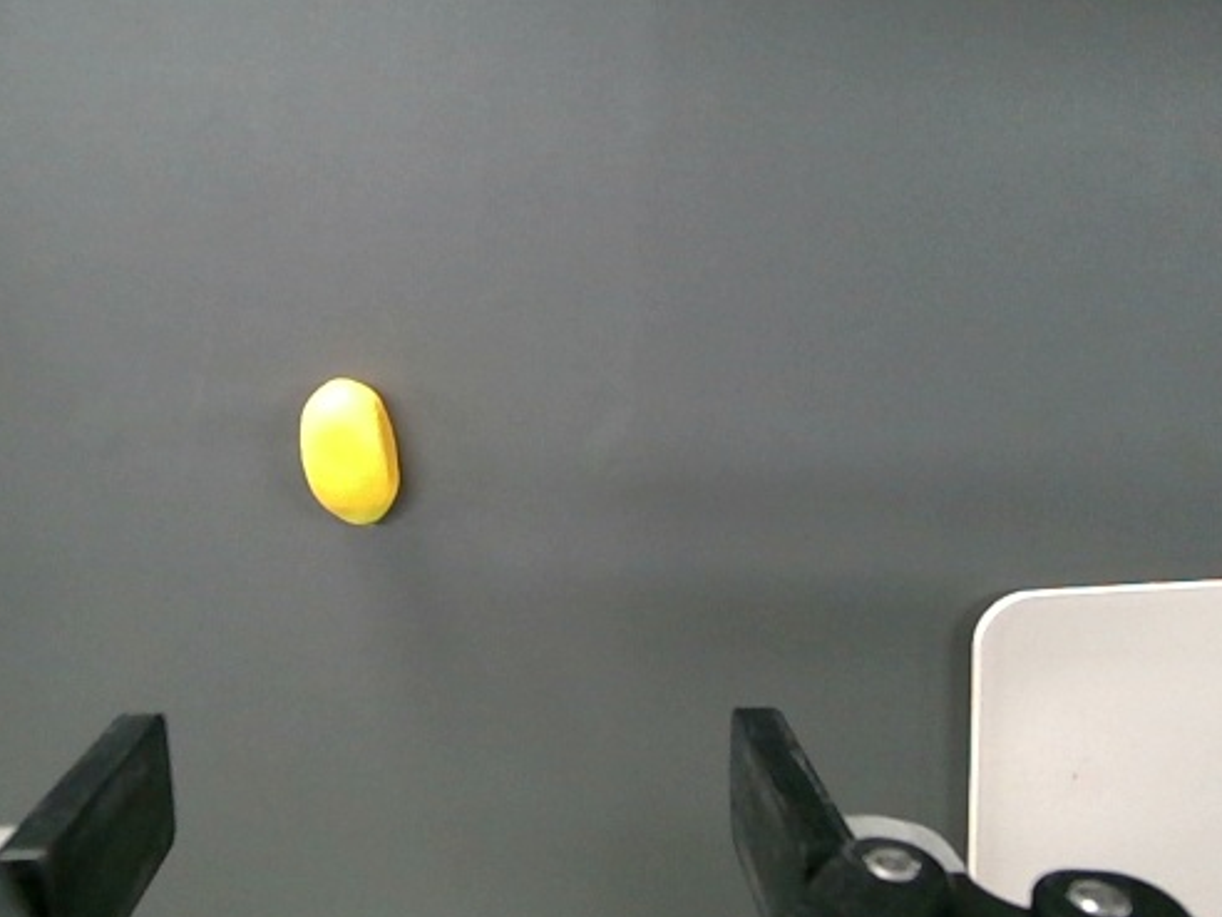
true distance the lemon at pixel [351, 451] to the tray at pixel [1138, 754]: 52 cm
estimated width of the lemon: 6 cm
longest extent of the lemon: 8 cm
